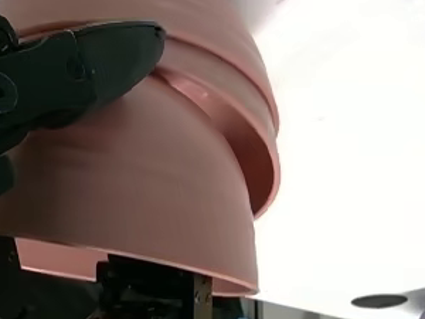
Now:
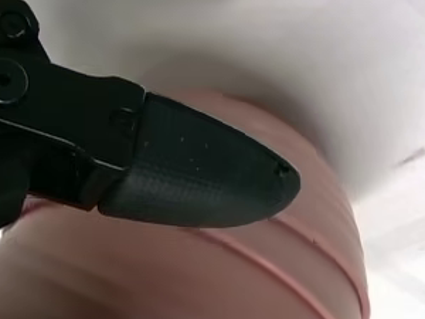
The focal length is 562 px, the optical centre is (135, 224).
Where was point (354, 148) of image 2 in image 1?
out of view
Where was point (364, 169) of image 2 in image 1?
[254, 7]
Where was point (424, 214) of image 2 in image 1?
[307, 41]
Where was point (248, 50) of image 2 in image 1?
out of view
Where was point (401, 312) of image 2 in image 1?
[300, 137]
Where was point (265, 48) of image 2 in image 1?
out of view
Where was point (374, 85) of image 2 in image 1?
out of view
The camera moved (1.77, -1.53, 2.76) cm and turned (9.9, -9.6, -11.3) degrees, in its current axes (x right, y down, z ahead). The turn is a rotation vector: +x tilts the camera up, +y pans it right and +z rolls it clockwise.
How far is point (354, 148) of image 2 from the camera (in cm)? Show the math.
Match in image 1: out of view, so can't triangulate
Estimated depth ≈ 20.3 cm
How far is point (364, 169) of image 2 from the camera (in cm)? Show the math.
Match in image 1: (254, 7)
Lens distortion: small
Without the rotation = (254, 7) rotated by (-9.9, 9.6, 11.3) degrees = (380, 140)
Shift in y = 140 − 169 = -29 px
Pixels from centre = 140 − 224 = -84 px
Depth = (focal length × move down − pixels from centre × move ahead) ÷ shift = (562 × (-1.53) − (-84) × 2.76) ÷ (-29) = (-859.86 − (-231.84)) ÷ (-29) = -628.02 ÷ (-29) = 21.7 cm
